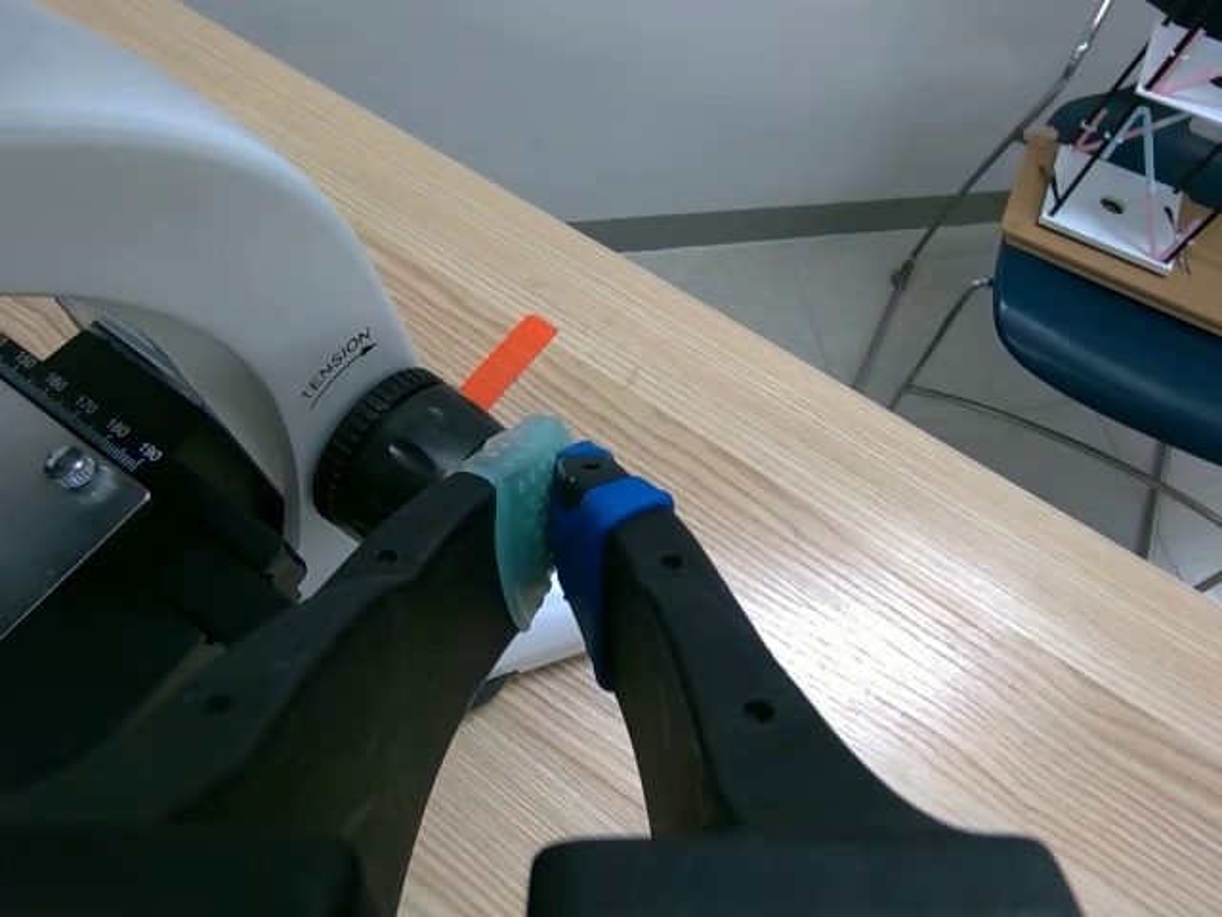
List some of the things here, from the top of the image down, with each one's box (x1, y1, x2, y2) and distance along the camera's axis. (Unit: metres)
1. wooden board: [50, 0, 1222, 917], 0.353 m
2. white microscope: [0, 0, 500, 636], 0.166 m
3. wooden board: [1002, 136, 1222, 334], 0.872 m
4. blue chair: [888, 245, 1222, 558], 0.839 m
5. orange tape strip: [460, 315, 558, 411], 0.412 m

